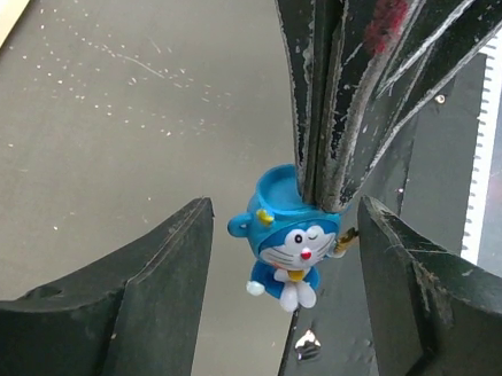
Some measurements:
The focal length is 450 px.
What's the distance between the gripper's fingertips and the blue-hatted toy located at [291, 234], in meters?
0.025 meters.
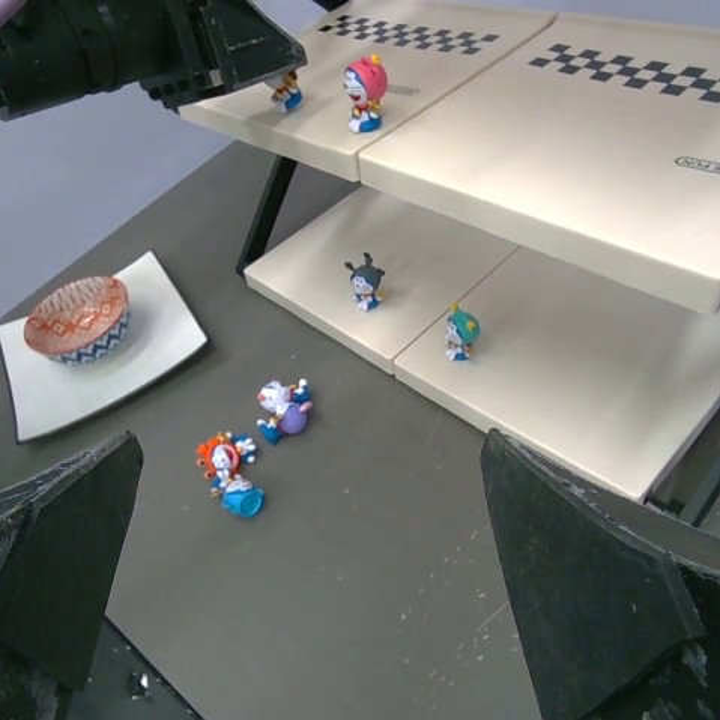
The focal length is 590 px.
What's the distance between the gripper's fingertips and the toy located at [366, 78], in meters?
0.306 meters.
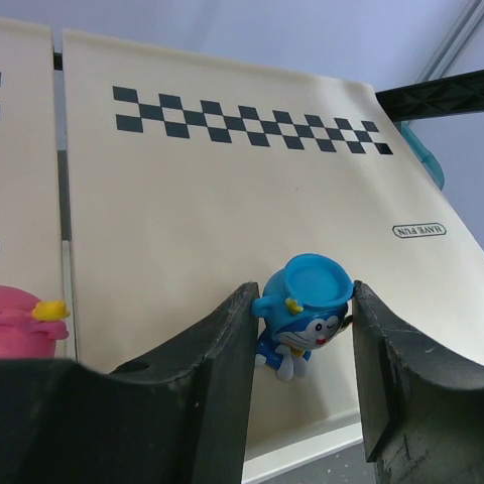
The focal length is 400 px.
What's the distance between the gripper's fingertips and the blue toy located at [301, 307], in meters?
0.030 meters.
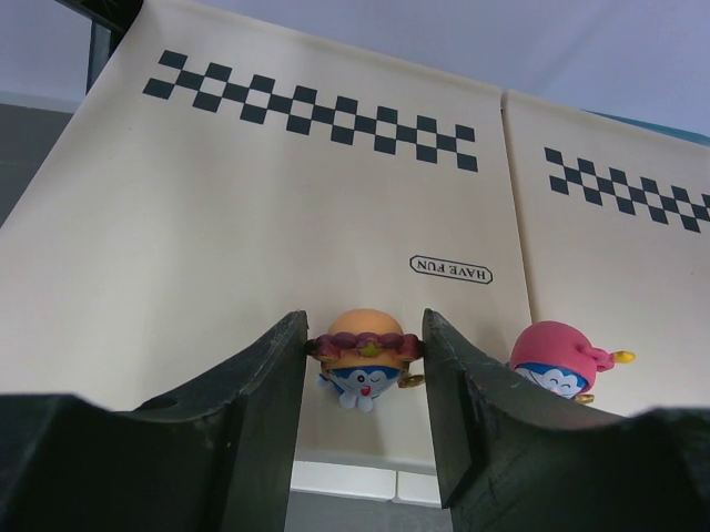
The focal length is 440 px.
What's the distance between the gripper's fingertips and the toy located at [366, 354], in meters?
0.015 meters.
